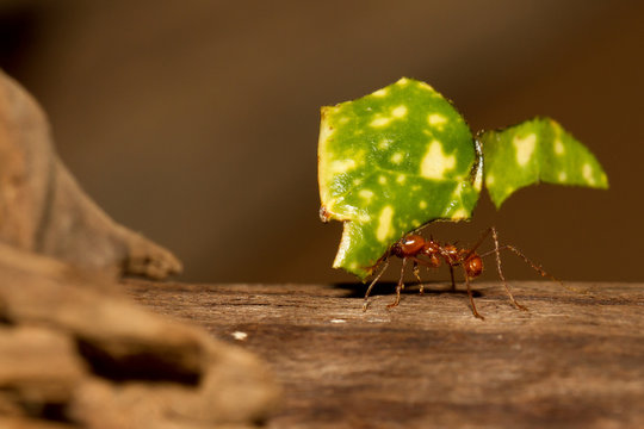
Prompt: In the real world, how long is the red ant at pixel (451, 257)? Give it in cm.
Response: roughly 1.6 centimeters

Prompt: Distance of the green leaf piece at pixel (395, 168) relative to the red ant at pixel (451, 257)? Give it in cm.
Response: roughly 2.1 centimeters

Prompt: Hey, how wide's the red ant at pixel (451, 257)? Give it in cm.
Response: roughly 0.6 centimeters

Prompt: the green leaf piece at pixel (395, 168), width
Give it in cm.
Response: roughly 1.2 centimeters

